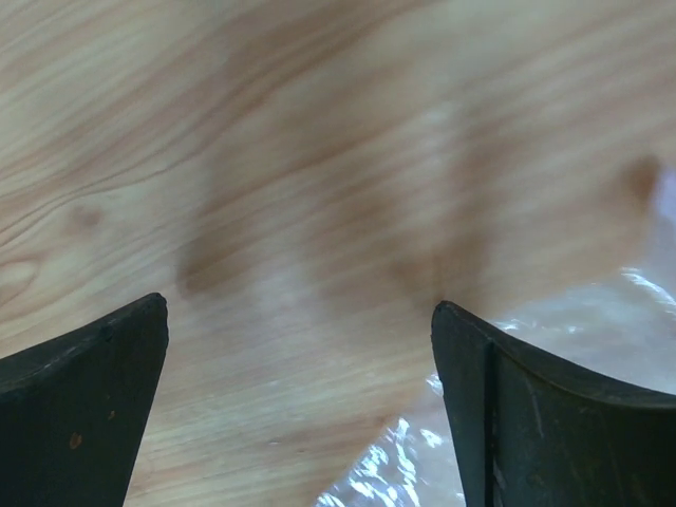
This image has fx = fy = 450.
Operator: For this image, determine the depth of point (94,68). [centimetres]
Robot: Close to 13.0 cm.
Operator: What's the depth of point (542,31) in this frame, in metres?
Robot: 0.120 m from the camera.
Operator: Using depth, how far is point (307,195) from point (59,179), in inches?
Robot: The distance is about 3.3 in.
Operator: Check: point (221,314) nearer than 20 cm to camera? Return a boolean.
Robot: true
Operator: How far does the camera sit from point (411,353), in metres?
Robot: It's 0.160 m away.
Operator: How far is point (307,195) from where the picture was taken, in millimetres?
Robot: Depth: 141 mm.
